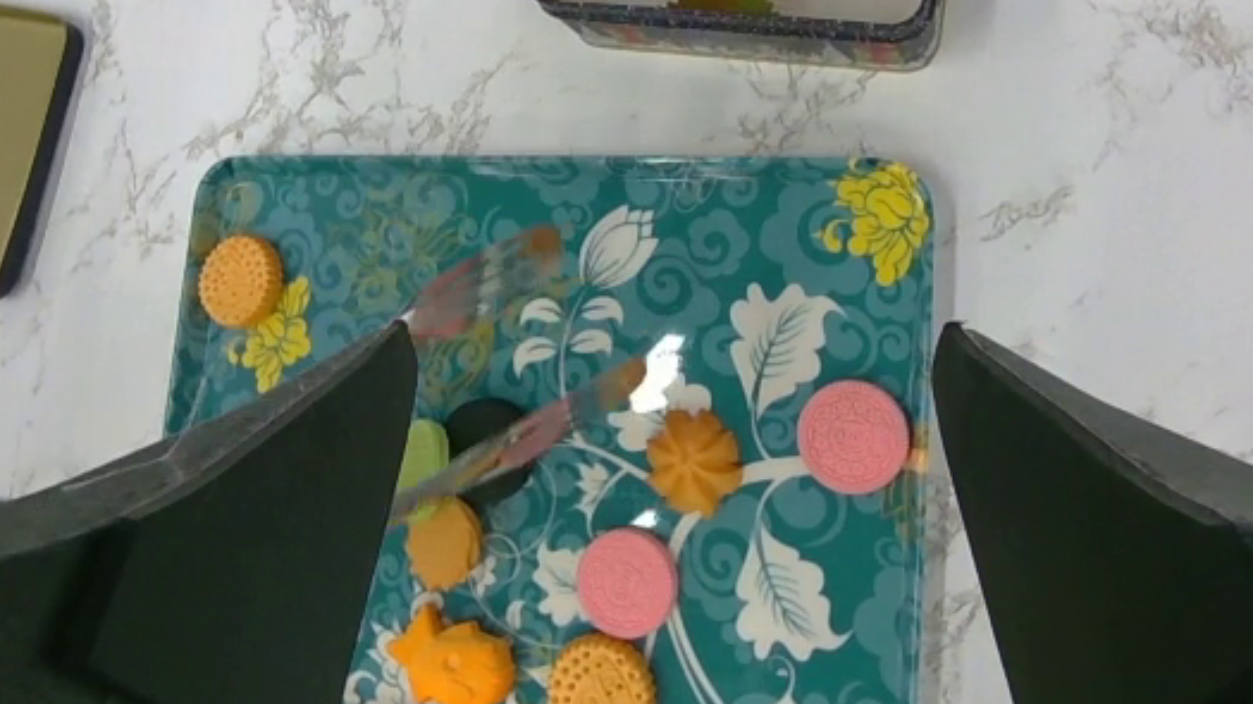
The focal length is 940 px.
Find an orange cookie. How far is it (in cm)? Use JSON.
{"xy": [242, 268], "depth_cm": 47.4}
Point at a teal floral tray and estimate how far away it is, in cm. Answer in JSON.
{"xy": [788, 266], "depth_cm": 39.7}
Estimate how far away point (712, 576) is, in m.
0.387
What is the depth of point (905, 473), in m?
0.368
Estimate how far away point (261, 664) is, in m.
0.097
